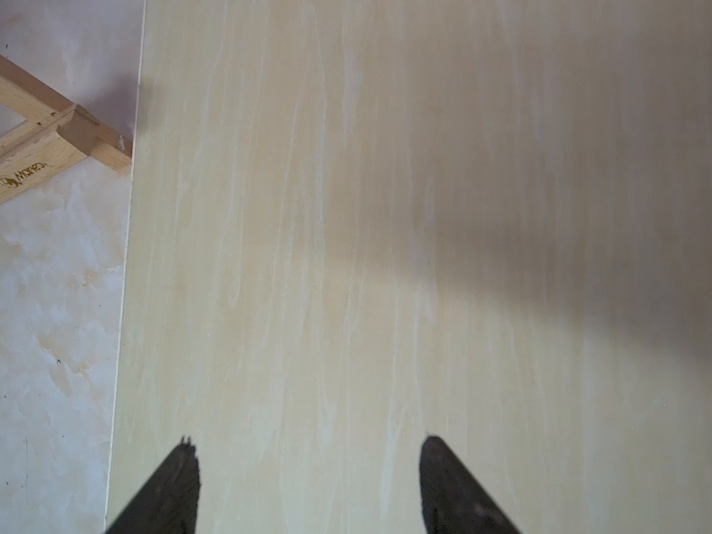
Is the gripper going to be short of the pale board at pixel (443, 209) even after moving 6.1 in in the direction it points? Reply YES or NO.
NO

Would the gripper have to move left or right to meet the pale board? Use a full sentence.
The lateral correction needed for the pale board is to the right.

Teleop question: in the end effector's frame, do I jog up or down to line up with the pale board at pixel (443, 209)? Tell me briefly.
Move up.

